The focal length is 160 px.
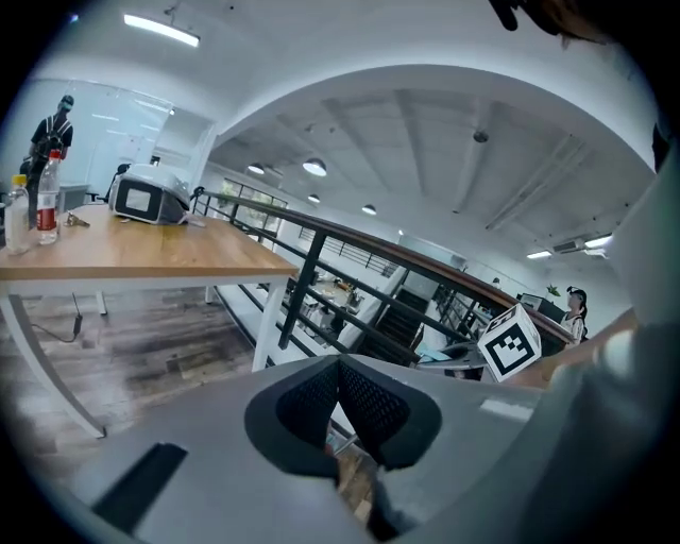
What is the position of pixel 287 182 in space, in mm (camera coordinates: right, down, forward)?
(-1960, -3489, 5460)

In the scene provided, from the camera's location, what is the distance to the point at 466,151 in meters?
2.18

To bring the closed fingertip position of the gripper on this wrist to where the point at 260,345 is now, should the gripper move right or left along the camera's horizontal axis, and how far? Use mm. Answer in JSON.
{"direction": "left", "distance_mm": 402}

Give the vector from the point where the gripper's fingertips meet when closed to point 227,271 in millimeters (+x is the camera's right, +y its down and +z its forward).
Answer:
(-337, -61, 311)

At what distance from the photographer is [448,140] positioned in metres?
2.25

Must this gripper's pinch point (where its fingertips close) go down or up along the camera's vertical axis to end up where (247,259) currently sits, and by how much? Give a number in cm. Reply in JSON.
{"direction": "up", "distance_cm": 10.4}

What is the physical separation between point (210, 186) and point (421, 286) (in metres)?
8.63

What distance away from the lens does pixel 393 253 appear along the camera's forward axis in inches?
26.34

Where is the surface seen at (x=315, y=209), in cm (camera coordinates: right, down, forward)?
(-114.0, -304.1, 724.8)

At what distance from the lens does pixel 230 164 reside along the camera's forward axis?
4195mm

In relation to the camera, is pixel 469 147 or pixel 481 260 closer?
pixel 469 147

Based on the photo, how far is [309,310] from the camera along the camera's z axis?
644.5cm

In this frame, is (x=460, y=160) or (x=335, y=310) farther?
(x=460, y=160)

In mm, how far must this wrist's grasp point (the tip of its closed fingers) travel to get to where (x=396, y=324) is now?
5463

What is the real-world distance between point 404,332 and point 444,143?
5.09 meters

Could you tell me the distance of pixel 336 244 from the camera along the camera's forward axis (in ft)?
23.40

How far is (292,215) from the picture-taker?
3.220 feet

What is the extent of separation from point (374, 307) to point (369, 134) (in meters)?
4.28

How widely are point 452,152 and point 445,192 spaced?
185.6 centimetres

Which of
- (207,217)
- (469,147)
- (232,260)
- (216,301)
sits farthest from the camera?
(469,147)

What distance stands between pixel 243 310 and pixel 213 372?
62.2 centimetres

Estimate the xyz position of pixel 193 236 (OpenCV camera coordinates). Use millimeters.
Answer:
(-598, -156, 521)

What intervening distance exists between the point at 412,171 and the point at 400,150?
0.90 meters

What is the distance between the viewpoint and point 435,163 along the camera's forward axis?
3120 millimetres

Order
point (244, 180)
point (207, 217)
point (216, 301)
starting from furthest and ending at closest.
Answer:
point (244, 180) → point (216, 301) → point (207, 217)

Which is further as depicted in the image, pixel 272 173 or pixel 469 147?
pixel 272 173

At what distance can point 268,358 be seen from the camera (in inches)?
37.78
